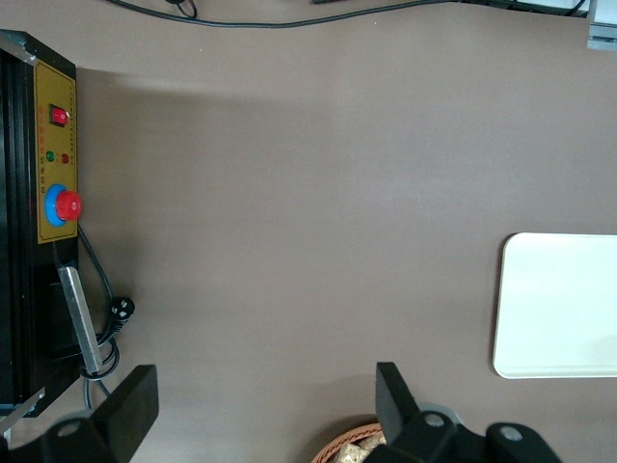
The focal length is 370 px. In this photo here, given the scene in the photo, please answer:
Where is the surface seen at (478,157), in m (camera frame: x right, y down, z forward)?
(0.273, -0.129, 0.607)

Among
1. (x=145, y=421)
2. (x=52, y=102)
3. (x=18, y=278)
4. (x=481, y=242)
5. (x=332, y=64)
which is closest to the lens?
(x=145, y=421)

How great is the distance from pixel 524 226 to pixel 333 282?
33.9cm

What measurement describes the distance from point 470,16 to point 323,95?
0.27 meters

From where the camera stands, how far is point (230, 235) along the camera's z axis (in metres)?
0.58

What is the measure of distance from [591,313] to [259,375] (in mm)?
587

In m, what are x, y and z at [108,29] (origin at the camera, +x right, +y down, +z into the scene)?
(-0.290, -0.296, 0.531)

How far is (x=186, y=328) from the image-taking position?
59.0 cm

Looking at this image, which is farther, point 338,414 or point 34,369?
point 338,414

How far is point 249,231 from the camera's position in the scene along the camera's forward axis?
0.58 meters

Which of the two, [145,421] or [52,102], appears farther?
[52,102]

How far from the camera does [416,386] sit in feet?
2.13

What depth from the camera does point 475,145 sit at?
1.985 feet

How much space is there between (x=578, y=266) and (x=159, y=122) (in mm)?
730

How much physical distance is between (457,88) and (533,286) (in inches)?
14.13

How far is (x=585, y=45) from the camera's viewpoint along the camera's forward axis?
61.0cm

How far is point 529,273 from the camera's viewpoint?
25.05 inches

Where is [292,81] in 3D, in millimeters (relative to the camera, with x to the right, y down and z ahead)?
(-28, -235, 564)

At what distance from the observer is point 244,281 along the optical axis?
1.935 feet

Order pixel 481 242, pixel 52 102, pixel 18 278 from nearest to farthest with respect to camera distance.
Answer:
pixel 18 278
pixel 52 102
pixel 481 242

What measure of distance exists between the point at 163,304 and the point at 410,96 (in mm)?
504

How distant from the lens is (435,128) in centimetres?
59.5

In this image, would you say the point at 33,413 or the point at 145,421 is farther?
the point at 33,413
